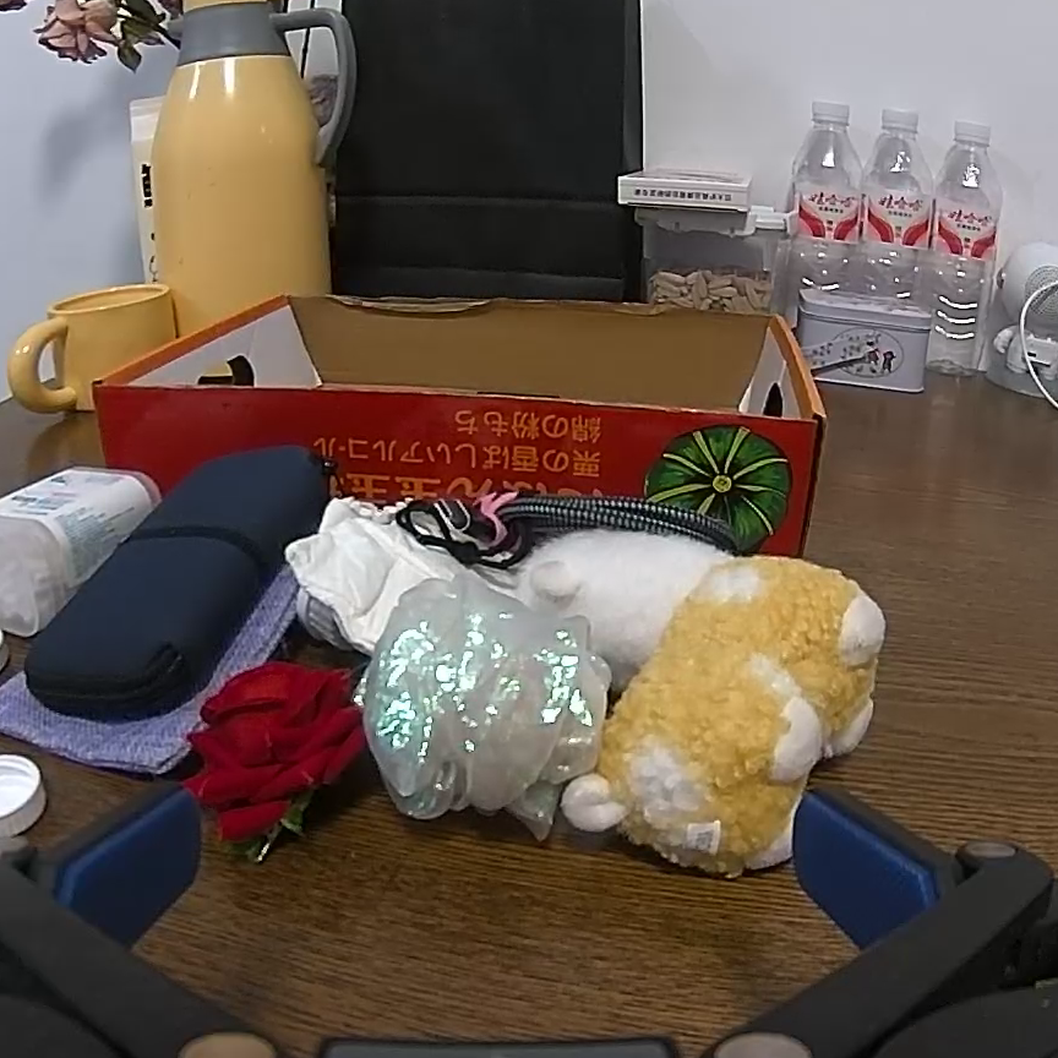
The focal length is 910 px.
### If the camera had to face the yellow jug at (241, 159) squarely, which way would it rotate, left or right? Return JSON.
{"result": "left"}

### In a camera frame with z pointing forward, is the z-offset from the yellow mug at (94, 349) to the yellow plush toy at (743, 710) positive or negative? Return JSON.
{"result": "negative"}

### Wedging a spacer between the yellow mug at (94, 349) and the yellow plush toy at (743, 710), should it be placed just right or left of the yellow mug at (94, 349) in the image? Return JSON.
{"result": "right"}

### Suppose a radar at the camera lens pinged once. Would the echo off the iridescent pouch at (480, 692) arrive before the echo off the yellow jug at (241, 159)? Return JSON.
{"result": "yes"}

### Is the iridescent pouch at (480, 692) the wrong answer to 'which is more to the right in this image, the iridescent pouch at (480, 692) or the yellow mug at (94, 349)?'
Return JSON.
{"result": "no"}

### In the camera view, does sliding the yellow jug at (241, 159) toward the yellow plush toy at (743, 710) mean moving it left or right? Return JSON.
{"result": "right"}

